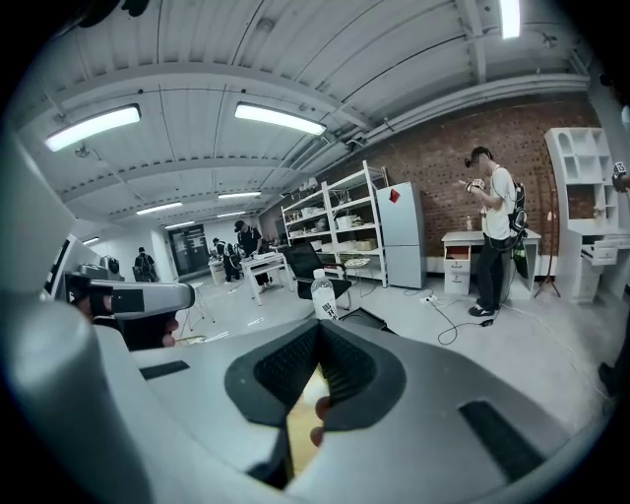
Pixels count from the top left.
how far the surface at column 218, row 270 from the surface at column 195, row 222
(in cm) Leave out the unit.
224
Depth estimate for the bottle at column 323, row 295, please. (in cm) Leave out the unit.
40
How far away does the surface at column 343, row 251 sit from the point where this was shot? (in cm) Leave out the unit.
273
